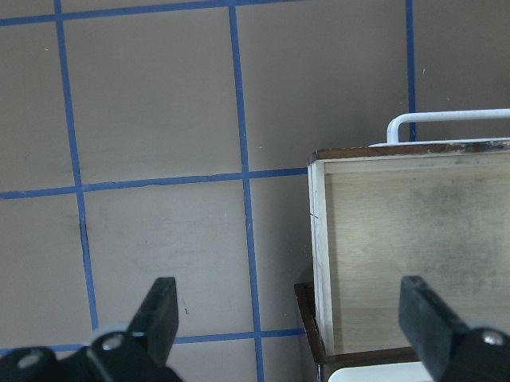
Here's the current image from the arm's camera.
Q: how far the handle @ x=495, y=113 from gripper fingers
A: 13.1 in
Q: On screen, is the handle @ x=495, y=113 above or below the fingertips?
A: above
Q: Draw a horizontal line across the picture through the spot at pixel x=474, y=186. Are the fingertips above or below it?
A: below
